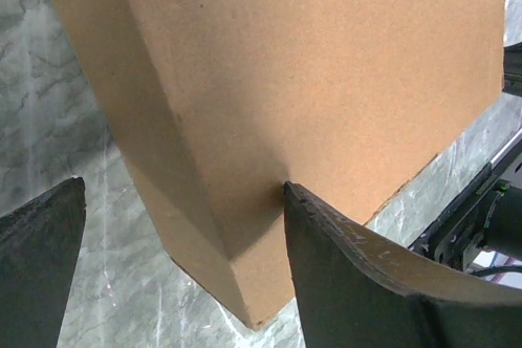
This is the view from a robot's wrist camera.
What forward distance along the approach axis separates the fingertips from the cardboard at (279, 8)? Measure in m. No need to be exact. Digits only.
0.03

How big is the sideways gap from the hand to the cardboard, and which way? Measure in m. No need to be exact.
right by 0.03

